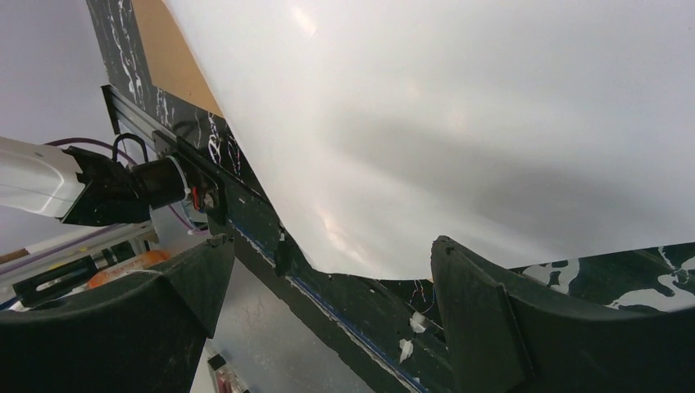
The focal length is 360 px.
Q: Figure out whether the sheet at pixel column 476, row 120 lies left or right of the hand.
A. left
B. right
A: B
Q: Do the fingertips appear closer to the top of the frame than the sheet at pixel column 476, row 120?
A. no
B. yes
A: A
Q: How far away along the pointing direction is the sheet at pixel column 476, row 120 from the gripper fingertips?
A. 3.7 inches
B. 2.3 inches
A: B
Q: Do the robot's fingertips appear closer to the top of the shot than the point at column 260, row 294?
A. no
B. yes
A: B
